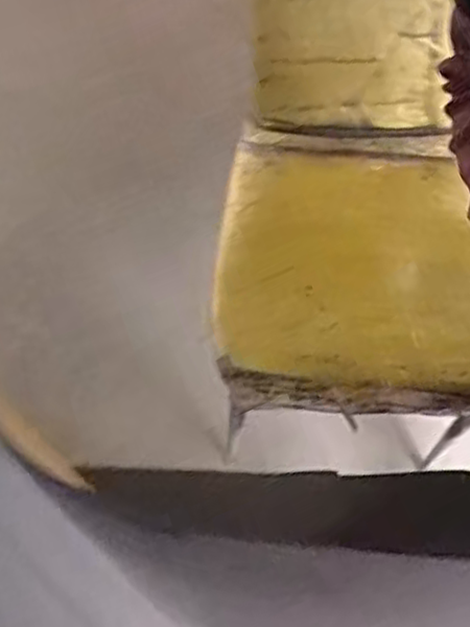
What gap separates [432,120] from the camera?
0.944 meters

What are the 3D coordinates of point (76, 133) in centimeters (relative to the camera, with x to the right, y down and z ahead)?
(-37.3, -42.3, 164.7)

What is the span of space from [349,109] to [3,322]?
2.734 ft

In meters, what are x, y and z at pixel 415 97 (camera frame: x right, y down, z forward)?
(0.231, -0.276, 0.907)

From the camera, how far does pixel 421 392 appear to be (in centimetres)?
85.8

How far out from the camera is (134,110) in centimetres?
172.0

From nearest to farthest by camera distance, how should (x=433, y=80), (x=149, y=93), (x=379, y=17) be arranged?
(x=379, y=17) → (x=433, y=80) → (x=149, y=93)

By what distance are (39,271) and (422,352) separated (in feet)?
3.091

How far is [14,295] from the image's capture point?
150.2 cm

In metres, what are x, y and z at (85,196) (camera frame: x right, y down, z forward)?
(-0.348, -0.270, 1.641)

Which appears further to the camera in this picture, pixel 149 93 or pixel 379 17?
pixel 149 93

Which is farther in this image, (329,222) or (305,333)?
(329,222)

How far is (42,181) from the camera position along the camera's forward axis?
63.23 inches

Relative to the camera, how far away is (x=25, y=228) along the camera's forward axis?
4.934 feet

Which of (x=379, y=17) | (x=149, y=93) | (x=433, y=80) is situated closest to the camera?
(x=379, y=17)

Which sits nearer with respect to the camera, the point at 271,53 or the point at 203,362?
the point at 271,53

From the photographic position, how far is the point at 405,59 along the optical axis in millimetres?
855

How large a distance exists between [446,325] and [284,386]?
213 mm

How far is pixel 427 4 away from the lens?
2.630 feet

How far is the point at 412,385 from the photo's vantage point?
0.852 metres

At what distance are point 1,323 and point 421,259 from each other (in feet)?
2.862

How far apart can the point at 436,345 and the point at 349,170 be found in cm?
26.9

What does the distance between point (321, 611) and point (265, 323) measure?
69.2 centimetres
